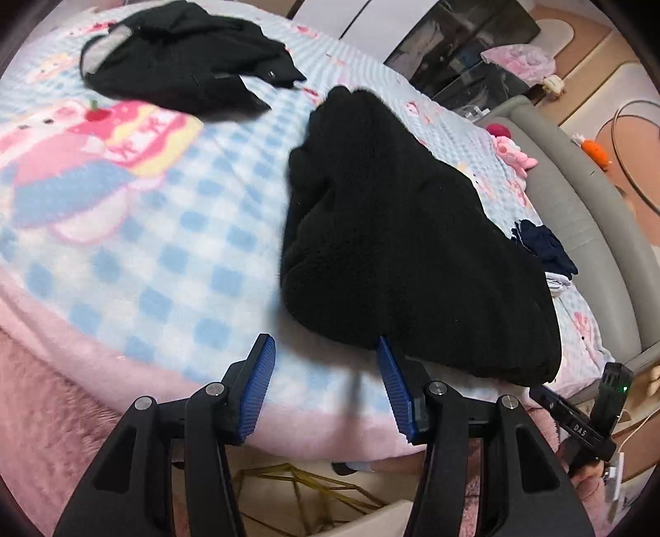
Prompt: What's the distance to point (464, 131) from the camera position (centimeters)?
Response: 81.0 centimeters

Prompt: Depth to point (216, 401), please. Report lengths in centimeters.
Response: 6.8 centimeters

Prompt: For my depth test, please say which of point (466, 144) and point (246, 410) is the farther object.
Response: Point (466, 144)

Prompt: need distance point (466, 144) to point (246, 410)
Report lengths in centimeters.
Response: 97.8 centimeters

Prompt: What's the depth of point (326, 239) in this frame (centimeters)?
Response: 13.7 centimeters

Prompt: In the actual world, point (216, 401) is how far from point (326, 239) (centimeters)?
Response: 9.7 centimeters

